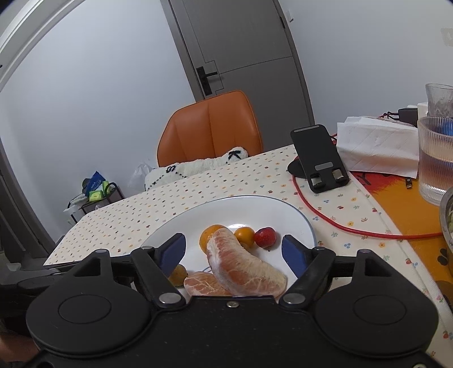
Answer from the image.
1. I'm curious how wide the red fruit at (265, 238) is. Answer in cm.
2.4
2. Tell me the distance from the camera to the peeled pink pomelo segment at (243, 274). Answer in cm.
13.9
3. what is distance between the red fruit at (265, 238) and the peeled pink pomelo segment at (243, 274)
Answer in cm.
8.0
